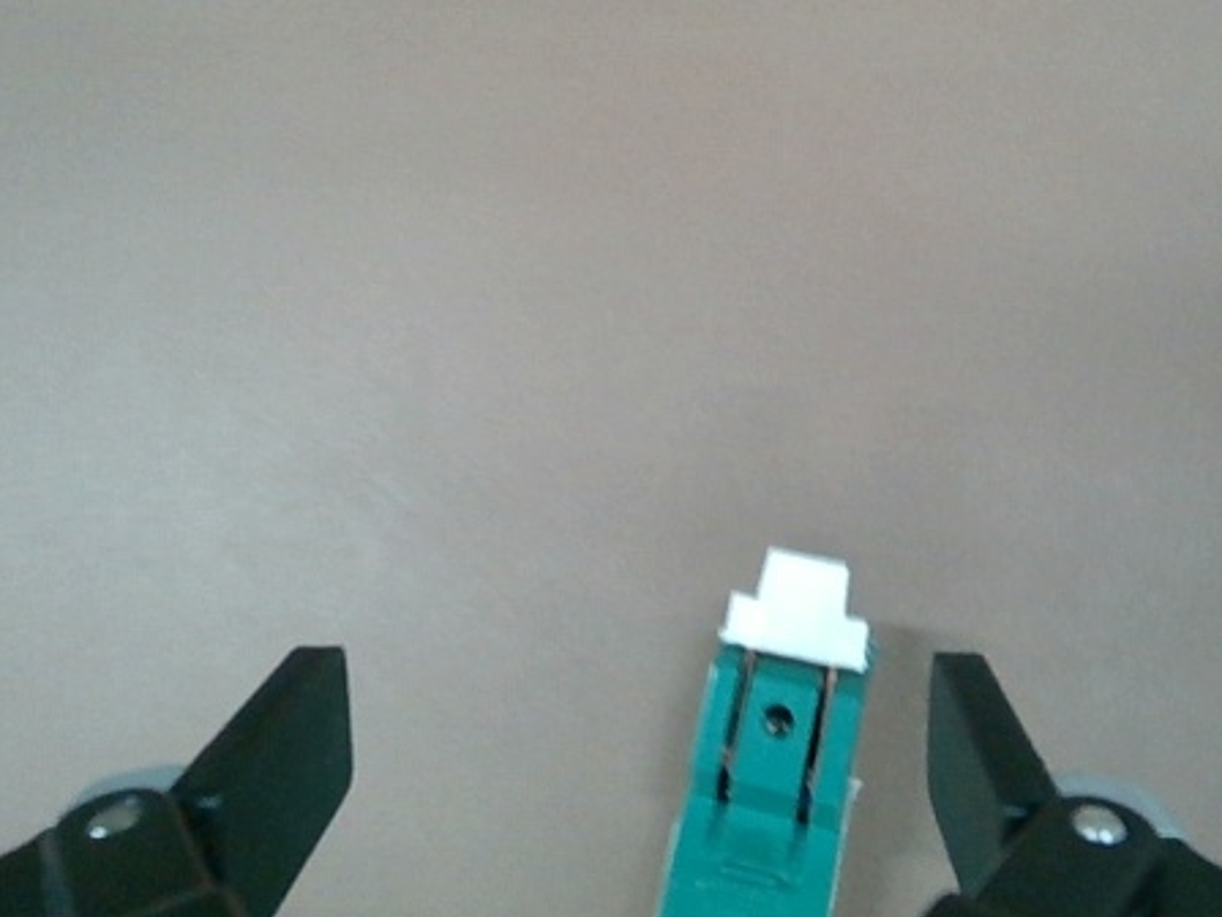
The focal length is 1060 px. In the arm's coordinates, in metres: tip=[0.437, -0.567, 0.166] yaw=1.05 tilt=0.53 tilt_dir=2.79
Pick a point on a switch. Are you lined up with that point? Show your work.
Switch: at (778, 801)
Where the gripper would land: (715, 750)
Offset right in the image: about 0.016 m
Offset up in the image: about -0.013 m
Image right, in the arm's axes = (cos(yaw), sin(yaw)) = (cos(1.05), sin(1.05)) = (0.498, 0.867)
Image up, in the arm's axes = (-sin(yaw), cos(yaw)) = (-0.867, 0.498)
Move = offset right * image right + offset up * image up = 0.016 * (0.498, 0.867) + (-0.013) * (-0.867, 0.498) = (0.019, 0.007) m
New position = tip + move = (0.437, -0.567) + (0.019, 0.007) = (0.456, -0.560) m
Distance to move = sqrt(0.019^2 + 0.007^2) = 0.02025 m
Lined up (within 0.02 m)? 0.02025 >= 0.02, so no
